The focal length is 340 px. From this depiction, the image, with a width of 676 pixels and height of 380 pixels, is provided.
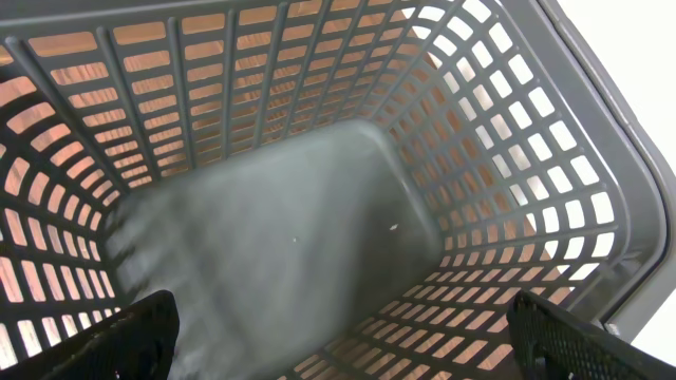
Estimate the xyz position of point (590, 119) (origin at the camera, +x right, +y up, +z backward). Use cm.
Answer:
(20.5, 5.8, -27.8)

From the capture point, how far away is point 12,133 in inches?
8.19

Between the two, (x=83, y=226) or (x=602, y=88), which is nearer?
(x=602, y=88)

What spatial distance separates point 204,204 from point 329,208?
14.6 cm

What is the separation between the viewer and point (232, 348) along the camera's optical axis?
13.65 inches

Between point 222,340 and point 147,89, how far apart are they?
0.247m

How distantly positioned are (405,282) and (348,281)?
2.97 inches

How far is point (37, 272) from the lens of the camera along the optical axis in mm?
210

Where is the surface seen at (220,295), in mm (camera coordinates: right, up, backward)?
(-126, -109, -358)

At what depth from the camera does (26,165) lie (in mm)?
222

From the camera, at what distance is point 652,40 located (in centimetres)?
49.2

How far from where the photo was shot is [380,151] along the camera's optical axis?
484 millimetres

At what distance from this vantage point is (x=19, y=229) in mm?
210

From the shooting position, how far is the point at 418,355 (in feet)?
0.864

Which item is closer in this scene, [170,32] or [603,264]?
[170,32]

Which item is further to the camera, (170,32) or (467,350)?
(467,350)

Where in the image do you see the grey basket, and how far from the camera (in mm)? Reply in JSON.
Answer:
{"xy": [507, 158], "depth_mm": 354}

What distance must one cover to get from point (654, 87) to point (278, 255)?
0.591 meters
